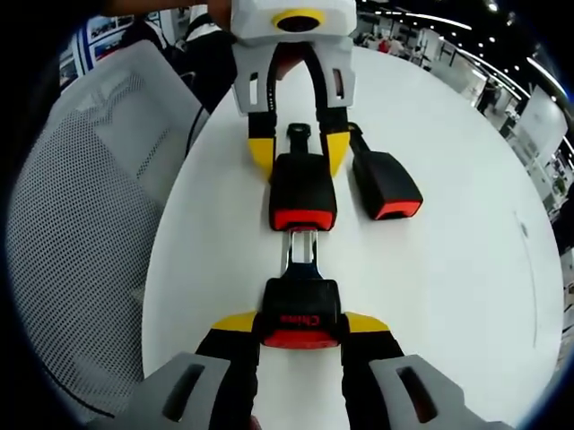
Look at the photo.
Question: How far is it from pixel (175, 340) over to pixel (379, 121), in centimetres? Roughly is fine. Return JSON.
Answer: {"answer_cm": 39}

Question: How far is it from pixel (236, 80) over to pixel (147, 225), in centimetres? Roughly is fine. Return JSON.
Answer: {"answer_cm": 18}

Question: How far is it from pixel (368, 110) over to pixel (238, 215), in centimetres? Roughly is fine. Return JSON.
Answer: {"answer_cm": 29}

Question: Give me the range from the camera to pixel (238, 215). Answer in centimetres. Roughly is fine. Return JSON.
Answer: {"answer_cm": 17}

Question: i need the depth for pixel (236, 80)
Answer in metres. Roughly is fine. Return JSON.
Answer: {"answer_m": 0.12}

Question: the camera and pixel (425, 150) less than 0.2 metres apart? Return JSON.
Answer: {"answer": false}

